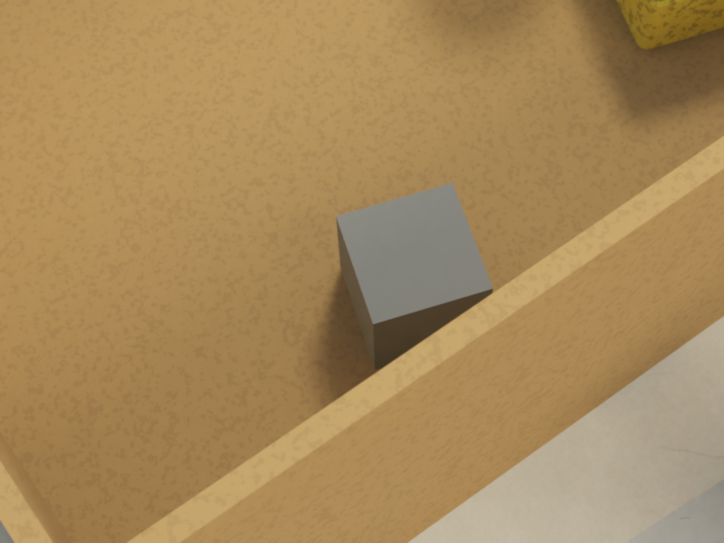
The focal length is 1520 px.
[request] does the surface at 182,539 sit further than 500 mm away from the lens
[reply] no
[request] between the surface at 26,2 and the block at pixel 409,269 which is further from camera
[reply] the surface at 26,2
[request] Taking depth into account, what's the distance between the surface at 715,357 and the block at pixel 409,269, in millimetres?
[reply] 92 mm
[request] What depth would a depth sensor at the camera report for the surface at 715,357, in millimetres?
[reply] 421 mm
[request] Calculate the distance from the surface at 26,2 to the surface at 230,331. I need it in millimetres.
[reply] 130 mm
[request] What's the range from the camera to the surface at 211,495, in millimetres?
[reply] 284 mm
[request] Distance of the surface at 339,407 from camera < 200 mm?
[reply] no
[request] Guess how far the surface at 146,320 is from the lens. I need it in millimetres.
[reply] 426 mm
